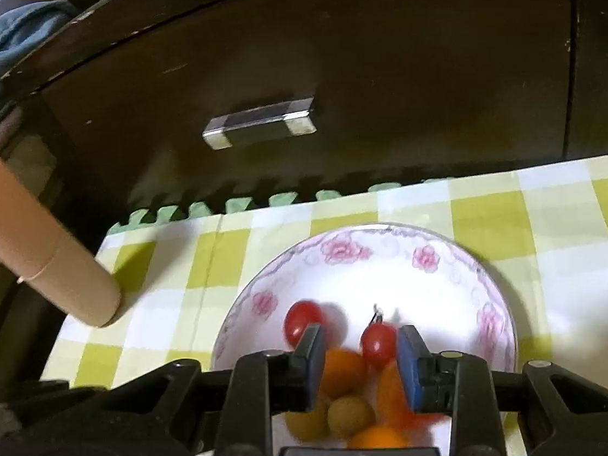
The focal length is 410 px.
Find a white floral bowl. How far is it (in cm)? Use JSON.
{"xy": [423, 281], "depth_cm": 25.6}
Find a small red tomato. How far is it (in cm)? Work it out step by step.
Position in the image: (305, 313)
Edge pixels: (284, 331), (320, 308)
Apparent size = √((320 − 284)² + (331 − 308)²) = 43 px
True size ≈ 2.8 cm
Distance = focal length × true size / apparent size = 410 × 2.8 / 43 = 26.7 cm
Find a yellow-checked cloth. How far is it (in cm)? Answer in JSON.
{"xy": [605, 258], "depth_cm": 23.5}
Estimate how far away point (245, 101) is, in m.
0.28
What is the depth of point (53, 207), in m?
0.37
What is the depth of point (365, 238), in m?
0.27
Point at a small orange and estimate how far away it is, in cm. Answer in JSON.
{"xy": [378, 436], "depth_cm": 18.4}
